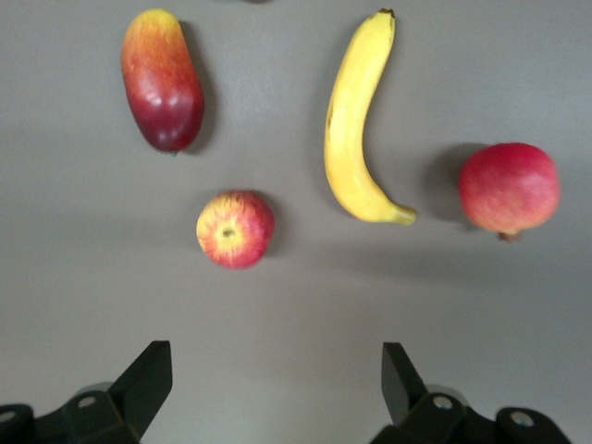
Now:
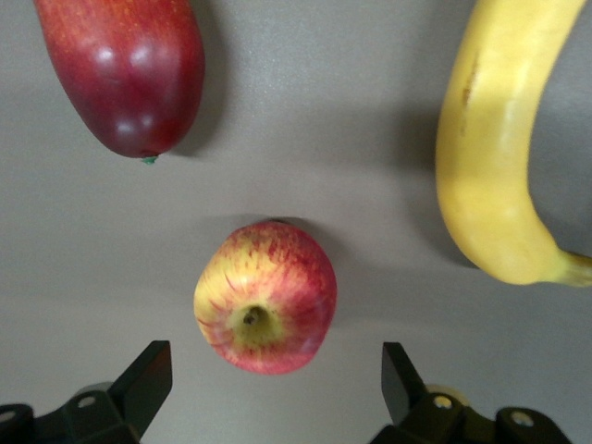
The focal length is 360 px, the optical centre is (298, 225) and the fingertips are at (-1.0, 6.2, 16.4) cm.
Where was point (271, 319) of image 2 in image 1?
[236, 234]
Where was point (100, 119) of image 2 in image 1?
[150, 133]
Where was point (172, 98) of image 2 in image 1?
[187, 123]
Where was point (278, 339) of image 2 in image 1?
[240, 244]
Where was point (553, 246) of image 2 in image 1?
[384, 199]
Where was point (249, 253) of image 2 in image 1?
[226, 200]
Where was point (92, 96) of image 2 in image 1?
[148, 121]
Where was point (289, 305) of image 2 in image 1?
[245, 226]
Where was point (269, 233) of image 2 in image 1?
[237, 192]
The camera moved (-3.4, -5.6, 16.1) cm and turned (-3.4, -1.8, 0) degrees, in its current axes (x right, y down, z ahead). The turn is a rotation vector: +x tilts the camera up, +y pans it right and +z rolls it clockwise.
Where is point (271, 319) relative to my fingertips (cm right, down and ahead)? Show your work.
In image 1: (236, 234)
Lens distortion: small
Without the rotation = (236, 234) rotated by (3.4, 1.8, 0) degrees = (248, 213)
Shift in y = 213 - 319 = -106 px
Pixels from centre = 213 - 225 = -12 px
Depth = (focal length * move down - pixels from centre * move ahead) / shift = (360 * (-5.6) - (-12) * 16.1) / (-106) = (-2016 - (-193.2)) / (-106) = -1822.8 / (-106) = 17.2 cm
Right of the camera = (x - centre x) * depth / focal length = (271 - 298) * 17.2 / 360 = -1.3 cm
Down from the camera = (y - centre y) * depth / focal length = (319 - 225) * 17.2 / 360 = 4.5 cm
From the fingertips = (right, down, depth) - fingertips = (-1.3, 4.5, 17.2) - (-1.0, 6.2, 16.4) = (-0.3, -1.7, 0.8) cm
Between the fingers? maybe
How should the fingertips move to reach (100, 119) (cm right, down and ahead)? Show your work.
In image 1: (150, 133)
Lens distortion: small
Without the rotation = (150, 133) rotated by (3.4, 1.8, 0) degrees = (161, 111)
Shift in x = 161 - 100 = 61 px
Pixels from centre = 161 - 298 = -137 px
Depth = (focal length * move right - pixels from centre * move ahead) / shift = (360 * (-3.4) - (-137) * 16.1) / 61 = (-1224 - (-2205.7)) / 61 = 981.7 / 61 = 16.1 cm
Right of the camera = (x - centre x) * depth / focal length = (100 - 298) * 16.1 / 360 = -8.9 cm
Down from the camera = (y - centre y) * depth / focal length = (119 - 225) * 16.1 / 360 = -4.7 cm
From the fingertips = (right, down, depth) - fingertips = (-8.9, -4.7, 16.1) - (-1.0, 6.2, 16.4) = (-7.9, -10.9, -0.3) cm
Between the fingers? no
